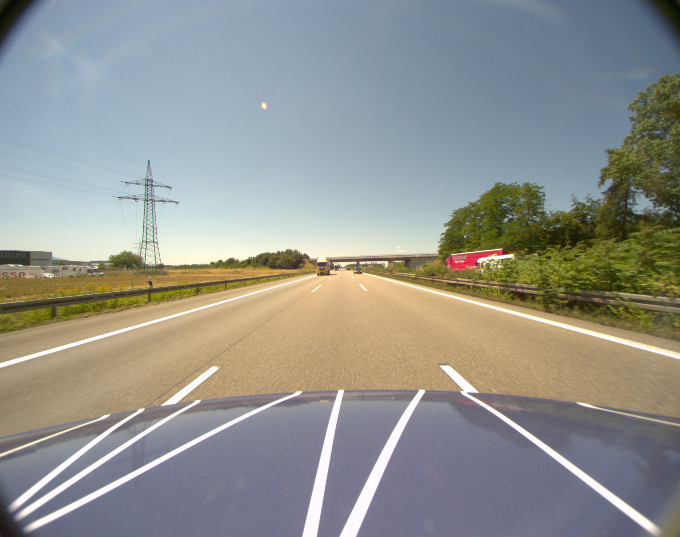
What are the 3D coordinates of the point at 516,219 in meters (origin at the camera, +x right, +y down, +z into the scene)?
(37.41, -11.06, 51.04)

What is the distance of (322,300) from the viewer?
475 inches

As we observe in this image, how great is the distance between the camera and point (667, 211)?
34702 mm

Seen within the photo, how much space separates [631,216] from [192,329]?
5670 centimetres

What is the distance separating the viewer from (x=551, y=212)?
4785 centimetres

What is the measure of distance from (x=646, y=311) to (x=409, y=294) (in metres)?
9.10

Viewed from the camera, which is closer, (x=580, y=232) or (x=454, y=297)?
(x=454, y=297)

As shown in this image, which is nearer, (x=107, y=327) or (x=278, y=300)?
(x=107, y=327)

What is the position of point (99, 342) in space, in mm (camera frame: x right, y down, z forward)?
(-6192, 1815, 6101)

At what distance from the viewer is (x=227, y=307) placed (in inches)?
422

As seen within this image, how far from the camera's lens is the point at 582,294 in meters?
6.56

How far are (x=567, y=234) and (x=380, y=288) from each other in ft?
156

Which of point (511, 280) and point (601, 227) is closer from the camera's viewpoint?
point (511, 280)

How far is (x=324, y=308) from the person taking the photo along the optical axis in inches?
380

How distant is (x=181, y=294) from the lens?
16.6 meters

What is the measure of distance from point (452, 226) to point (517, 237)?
2232 cm

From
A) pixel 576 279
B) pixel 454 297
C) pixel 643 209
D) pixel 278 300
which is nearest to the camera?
pixel 576 279

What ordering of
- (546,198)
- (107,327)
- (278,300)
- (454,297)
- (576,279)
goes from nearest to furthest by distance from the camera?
(576,279), (107,327), (454,297), (278,300), (546,198)

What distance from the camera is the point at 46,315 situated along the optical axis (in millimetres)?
9262

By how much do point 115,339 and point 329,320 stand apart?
5729mm

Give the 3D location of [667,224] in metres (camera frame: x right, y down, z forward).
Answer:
(46.60, -6.71, 34.17)

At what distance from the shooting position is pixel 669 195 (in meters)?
32.1

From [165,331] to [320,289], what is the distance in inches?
476
